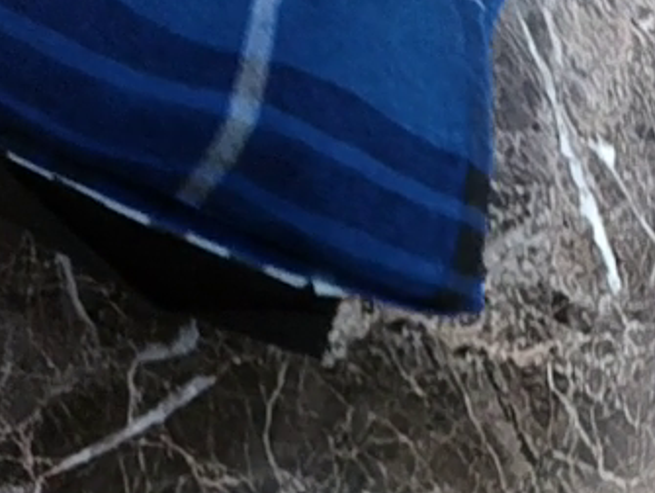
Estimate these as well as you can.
Query: If you measured from the camera, would point (128, 128) or point (583, 474) be closer?
Result: point (128, 128)
Query: If you measured from the camera, would point (599, 85) or point (131, 63) be closer?
Result: point (131, 63)
Query: If you measured from the camera, would point (442, 325) or point (262, 179) be closer?
Result: point (262, 179)
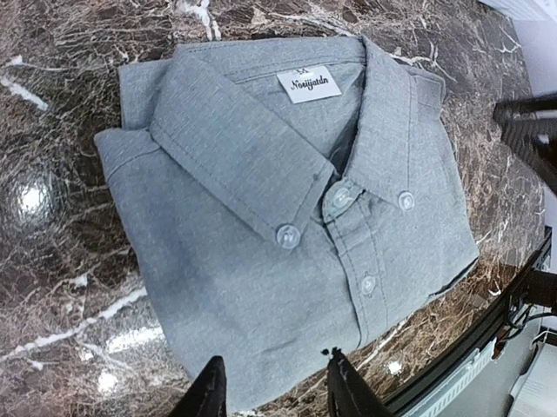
Query: If you measured from the camera, would point (199, 218) or point (360, 288) be closer?
Result: point (199, 218)
Query: If you measured from the camera, would point (52, 107) or point (462, 193) be closer?
Result: point (52, 107)
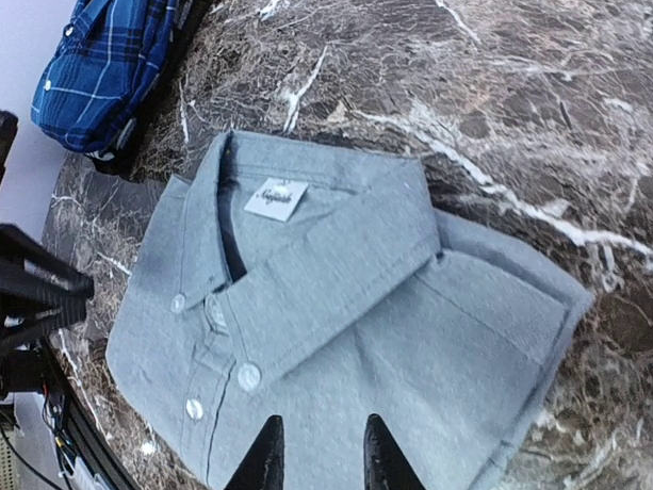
Query: If you measured from the camera, would point (93, 390) or point (451, 264) be closer?
Result: point (451, 264)
Query: If you measured from the camera, would point (161, 448) or point (537, 405) be closer?
Result: point (537, 405)
